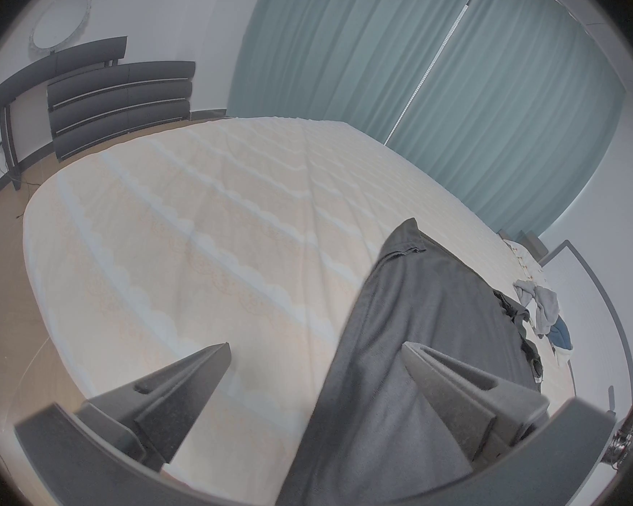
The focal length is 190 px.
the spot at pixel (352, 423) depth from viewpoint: 4.0 inches.
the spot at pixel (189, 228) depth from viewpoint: 6.3 inches.
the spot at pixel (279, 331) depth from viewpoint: 5.3 inches.
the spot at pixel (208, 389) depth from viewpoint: 2.6 inches.
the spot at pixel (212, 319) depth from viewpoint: 4.7 inches.
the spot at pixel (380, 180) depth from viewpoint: 19.0 inches.
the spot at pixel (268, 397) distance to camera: 4.0 inches.
